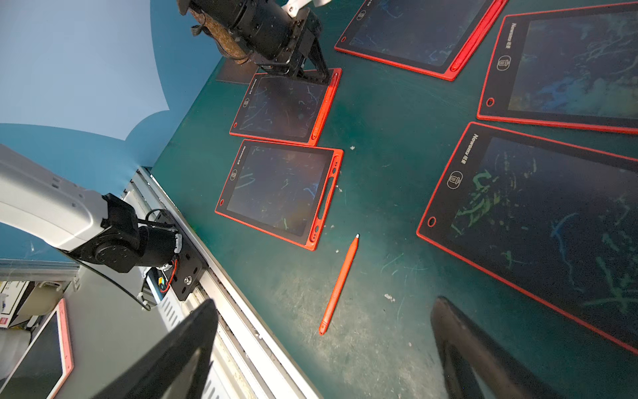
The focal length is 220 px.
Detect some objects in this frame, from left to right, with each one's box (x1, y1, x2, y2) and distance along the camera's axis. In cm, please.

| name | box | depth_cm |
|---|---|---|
| red LCD writing tablet | [215, 140, 343, 250] | 36.5 |
| red LCD writing tablet | [230, 68, 342, 146] | 43.3 |
| orange stylus pen | [319, 234, 359, 335] | 27.7 |
| red LCD writing tablet | [335, 0, 507, 81] | 33.3 |
| red LCD writing tablet | [417, 123, 638, 354] | 21.1 |

